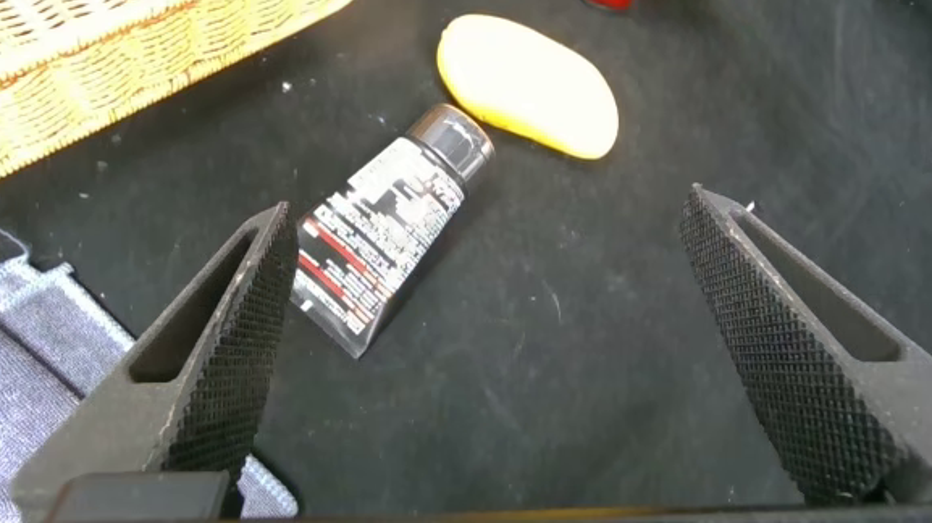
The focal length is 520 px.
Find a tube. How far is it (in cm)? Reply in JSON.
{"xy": [369, 231], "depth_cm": 26.2}
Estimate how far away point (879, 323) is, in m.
0.082
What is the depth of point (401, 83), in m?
0.321
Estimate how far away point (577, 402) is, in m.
0.285
